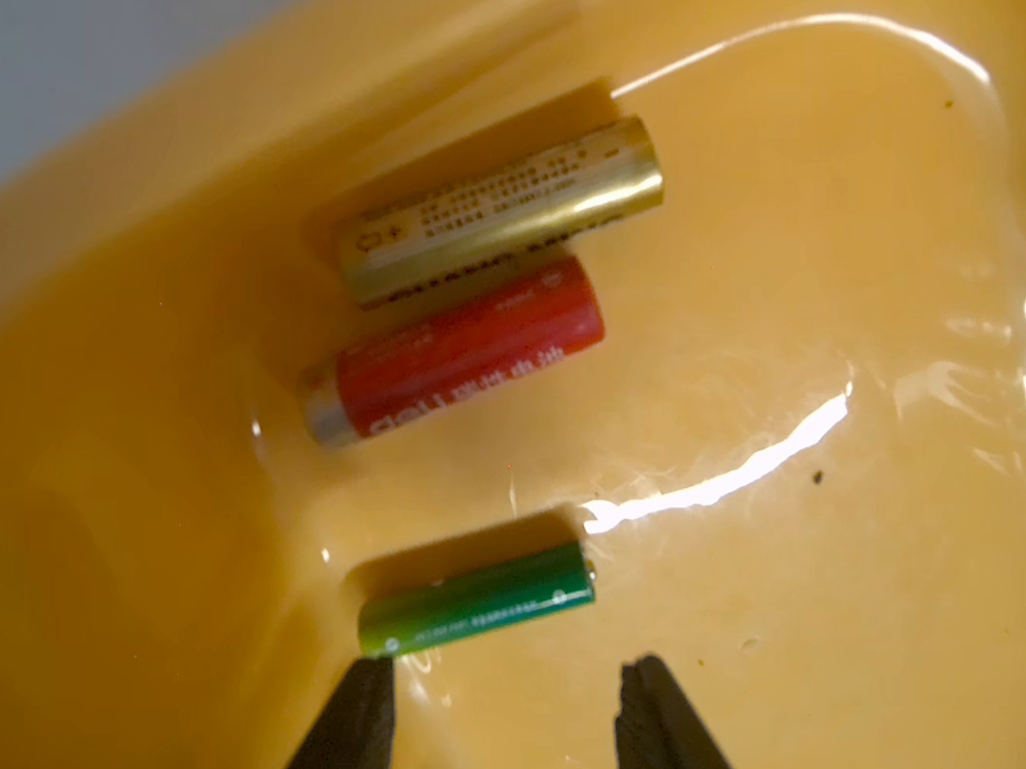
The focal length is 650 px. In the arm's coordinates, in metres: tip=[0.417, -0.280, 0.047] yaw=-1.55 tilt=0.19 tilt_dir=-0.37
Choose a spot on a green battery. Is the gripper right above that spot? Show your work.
Green battery: at (504, 595)
Spot straight below the gripper: (501, 555)
Gap right in the picture ~ 0.000 m
Gap up in the picture ~ -0.006 m
Picture right, in the arm's axes = (cos(yaw), sin(yaw)) = (cos(-1.55), sin(-1.55)) = (0.021, -1.000)
Picture up, in the arm's axes = (-sin(yaw), cos(yaw)) = (1.000, 0.021)
Move = gap right * picture right + gap up * picture up = 0.000 * (0.021, -1.000) + (-0.006) * (1.000, 0.021) = (-0.006, 0.000) m
Target = tip + move = (0.417, -0.280) + (-0.006, 0.000) = (0.411, -0.280) m
Distance to move = sqrt((-0.006)**2 + 0.000**2) = 0.006 m
Lined up (within 0.02 m)? 0.006 < 0.02, so yes
